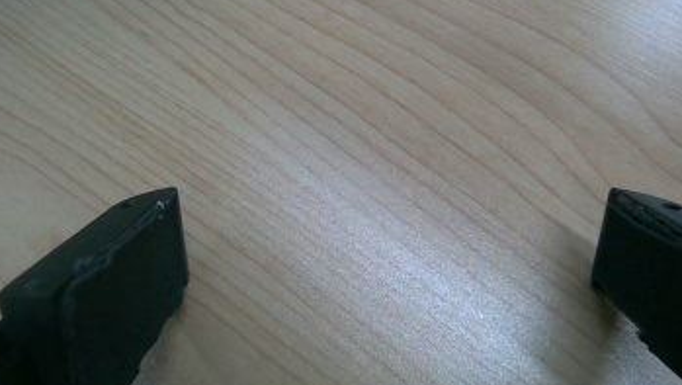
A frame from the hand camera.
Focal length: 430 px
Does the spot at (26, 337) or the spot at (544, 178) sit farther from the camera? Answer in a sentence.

It's the spot at (544, 178).

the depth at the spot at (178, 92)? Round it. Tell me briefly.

Around 12 cm.

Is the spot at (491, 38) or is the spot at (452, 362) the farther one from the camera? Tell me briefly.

The spot at (491, 38), by depth.

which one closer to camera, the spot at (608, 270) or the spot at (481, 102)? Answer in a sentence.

The spot at (608, 270) sits closer.

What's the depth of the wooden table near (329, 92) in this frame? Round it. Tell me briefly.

Approximately 12 cm.

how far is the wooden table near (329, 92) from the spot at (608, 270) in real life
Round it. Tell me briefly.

8 cm or so.

